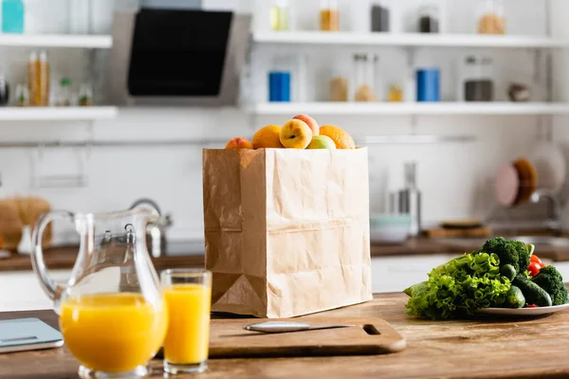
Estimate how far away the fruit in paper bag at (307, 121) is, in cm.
145.5
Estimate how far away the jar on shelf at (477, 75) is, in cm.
377.0
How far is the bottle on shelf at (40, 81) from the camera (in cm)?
324.8
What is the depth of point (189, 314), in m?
1.038
